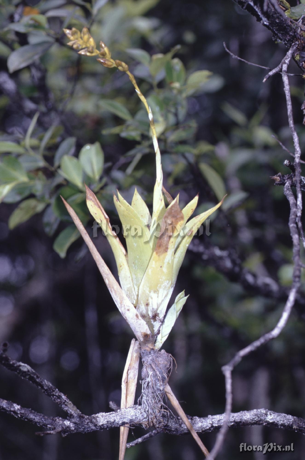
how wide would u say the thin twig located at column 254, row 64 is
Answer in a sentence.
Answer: To fit around the thin twig located at column 254, row 64, the fingers should spread 0.1 inches.
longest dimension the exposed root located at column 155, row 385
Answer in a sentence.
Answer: From one end to the other, the exposed root located at column 155, row 385 is roughly 3.6 inches.
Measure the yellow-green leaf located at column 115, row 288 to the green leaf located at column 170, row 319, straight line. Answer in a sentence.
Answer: distance from the yellow-green leaf located at column 115, row 288 to the green leaf located at column 170, row 319 is roughly 3.2 inches
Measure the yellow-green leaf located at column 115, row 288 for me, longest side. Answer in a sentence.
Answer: End to end, the yellow-green leaf located at column 115, row 288 spans about 8.1 inches.
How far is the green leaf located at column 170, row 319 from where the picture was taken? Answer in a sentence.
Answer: Looking through the camera, the green leaf located at column 170, row 319 is about 24.0 inches away.
